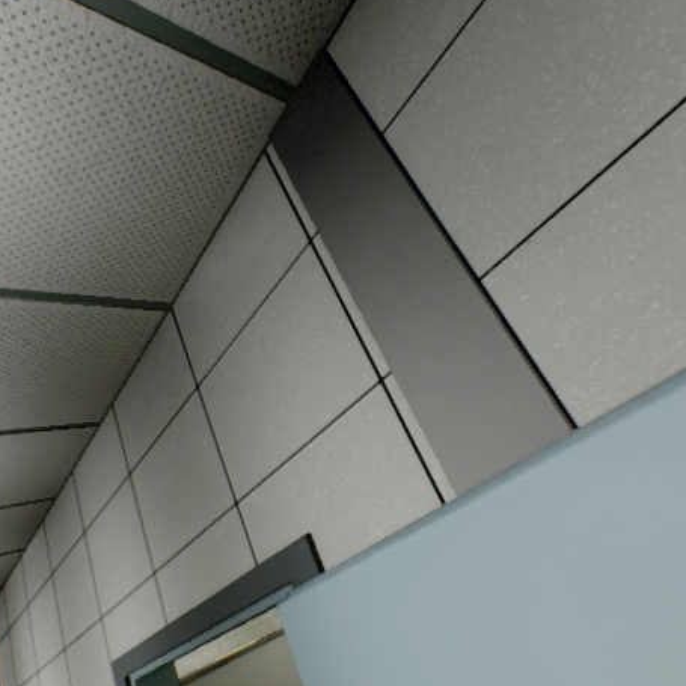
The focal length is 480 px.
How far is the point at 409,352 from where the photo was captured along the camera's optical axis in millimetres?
1138

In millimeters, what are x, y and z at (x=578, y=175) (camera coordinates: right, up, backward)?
(440, 310, -911)

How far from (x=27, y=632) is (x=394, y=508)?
412cm

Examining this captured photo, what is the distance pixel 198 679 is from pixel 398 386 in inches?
93.1

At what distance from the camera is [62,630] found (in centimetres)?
311

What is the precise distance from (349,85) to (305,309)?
24.5 inches

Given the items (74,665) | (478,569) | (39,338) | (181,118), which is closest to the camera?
(478,569)

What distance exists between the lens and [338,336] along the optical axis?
4.43ft

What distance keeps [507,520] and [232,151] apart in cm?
132

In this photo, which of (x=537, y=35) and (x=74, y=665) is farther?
(x=74, y=665)

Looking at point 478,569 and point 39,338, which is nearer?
point 478,569

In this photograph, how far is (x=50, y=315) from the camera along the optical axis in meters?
1.80

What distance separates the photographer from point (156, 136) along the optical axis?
1404 millimetres

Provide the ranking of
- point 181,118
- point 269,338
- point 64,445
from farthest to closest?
1. point 64,445
2. point 269,338
3. point 181,118

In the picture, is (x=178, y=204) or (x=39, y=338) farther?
(x=39, y=338)

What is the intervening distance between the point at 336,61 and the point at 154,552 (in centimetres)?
208

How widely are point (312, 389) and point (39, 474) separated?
2260mm

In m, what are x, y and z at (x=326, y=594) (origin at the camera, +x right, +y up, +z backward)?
(-0.04, -0.64, -1.19)

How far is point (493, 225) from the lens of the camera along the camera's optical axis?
40.5 inches

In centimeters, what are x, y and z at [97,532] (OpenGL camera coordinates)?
(-138, -107, -268)

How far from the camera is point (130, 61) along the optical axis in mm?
1219

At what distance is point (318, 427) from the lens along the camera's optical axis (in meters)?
1.40

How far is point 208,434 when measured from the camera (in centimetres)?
184
